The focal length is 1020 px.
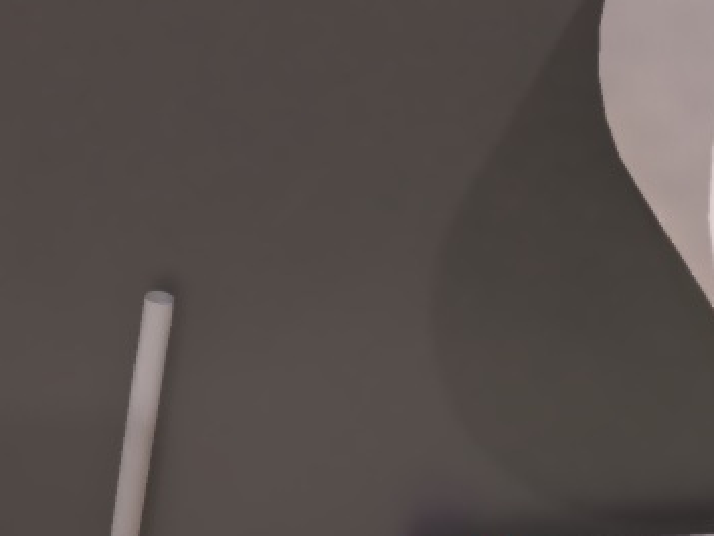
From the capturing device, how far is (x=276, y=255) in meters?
0.130

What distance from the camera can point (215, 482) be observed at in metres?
0.143

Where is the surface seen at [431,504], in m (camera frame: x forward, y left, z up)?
(0.142, -0.011, -0.033)

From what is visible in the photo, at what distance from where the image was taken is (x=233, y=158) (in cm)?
12.5

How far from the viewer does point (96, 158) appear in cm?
12.6

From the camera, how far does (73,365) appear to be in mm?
137

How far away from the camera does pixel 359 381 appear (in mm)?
136

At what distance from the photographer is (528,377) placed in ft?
0.439

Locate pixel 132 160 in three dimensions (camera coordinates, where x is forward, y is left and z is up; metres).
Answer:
(0.126, 0.027, 0.013)

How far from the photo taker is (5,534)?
14.9cm

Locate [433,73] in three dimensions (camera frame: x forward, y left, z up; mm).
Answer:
(120, -9, 23)

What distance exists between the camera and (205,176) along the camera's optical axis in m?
0.126
